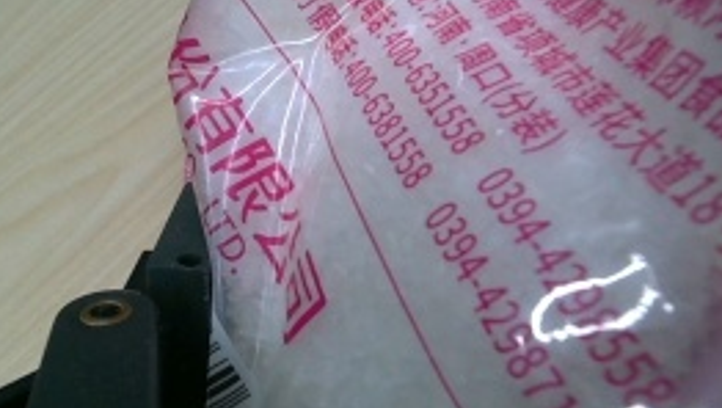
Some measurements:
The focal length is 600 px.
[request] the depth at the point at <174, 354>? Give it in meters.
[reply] About 0.078 m.
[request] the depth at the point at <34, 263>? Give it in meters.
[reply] About 0.176 m.
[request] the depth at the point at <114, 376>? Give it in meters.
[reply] About 0.059 m.
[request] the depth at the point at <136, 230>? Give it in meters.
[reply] About 0.175 m.
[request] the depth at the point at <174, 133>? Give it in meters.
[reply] About 0.193 m.
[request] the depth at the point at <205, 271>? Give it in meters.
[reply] About 0.081 m.
